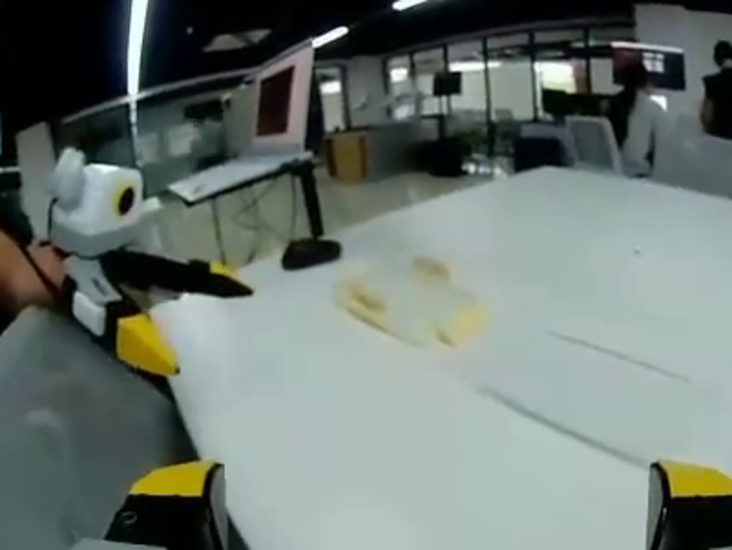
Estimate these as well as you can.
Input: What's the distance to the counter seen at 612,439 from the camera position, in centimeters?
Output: I'd estimate 21.3 cm.
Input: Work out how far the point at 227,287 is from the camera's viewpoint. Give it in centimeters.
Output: Approximately 33.6 cm.
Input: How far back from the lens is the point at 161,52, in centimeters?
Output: 437.6 cm or so.
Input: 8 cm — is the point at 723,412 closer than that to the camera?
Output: No
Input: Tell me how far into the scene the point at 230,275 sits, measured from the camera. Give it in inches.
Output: Close to 13.5 in.
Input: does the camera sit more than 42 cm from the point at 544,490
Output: No
